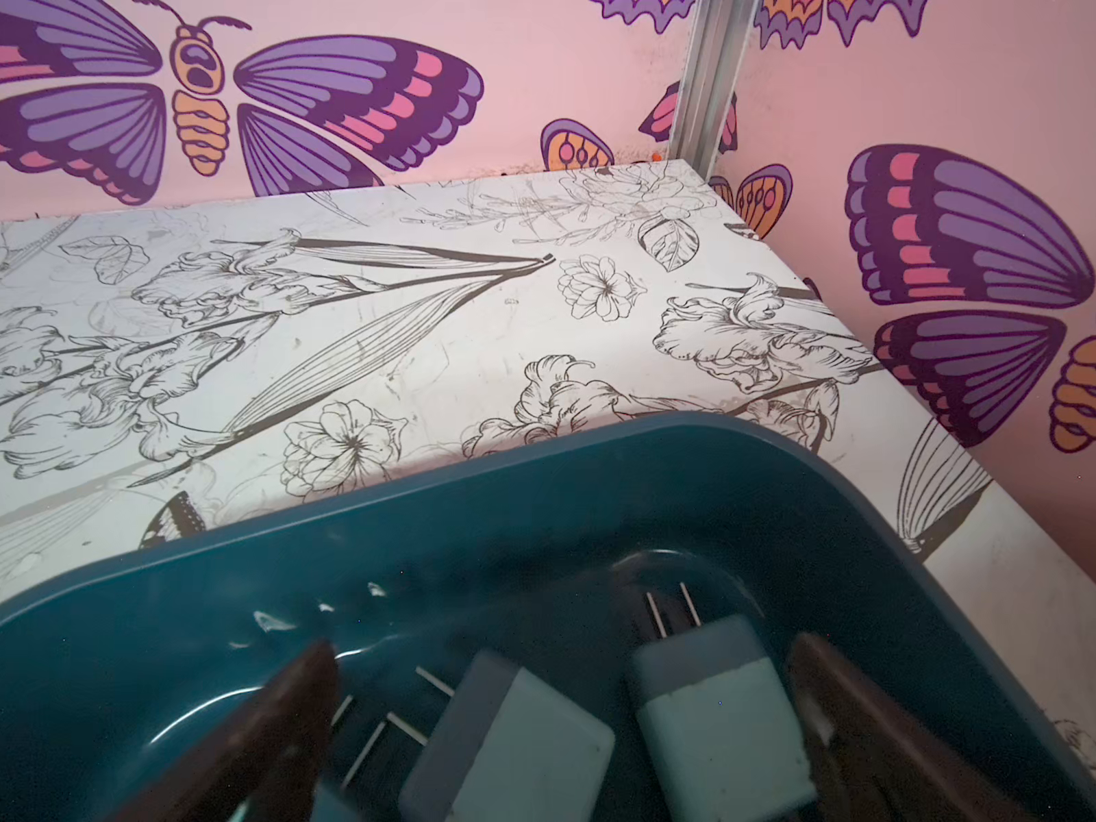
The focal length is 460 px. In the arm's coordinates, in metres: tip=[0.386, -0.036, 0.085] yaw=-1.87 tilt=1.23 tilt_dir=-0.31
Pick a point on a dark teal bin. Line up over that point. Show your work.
Dark teal bin: at (504, 552)
Going straight down, the gripper lands at: (562, 724)
Error right in the picture ≈ -0.022 m
Error up in the picture ≈ 0.047 m
Picture right, in the arm's axes = (cos(yaw), sin(yaw)) = (cos(-1.87), sin(-1.87)) = (-0.295, -0.956)
Picture up, in the arm's axes = (-sin(yaw), cos(yaw)) = (0.956, -0.295)
Move = error right * picture right + error up * picture up = -0.022 * (-0.295, -0.956) + 0.047 * (0.956, -0.295) = (0.051, 0.007) m
New position = tip + move = (0.386, -0.036) + (0.051, 0.007) = (0.437, -0.029) m
Length of the move = sqrt(0.051^2 + 0.007^2) = 0.051 m
Already lined up (within 0.02 m)? 0.051 >= 0.02, so no
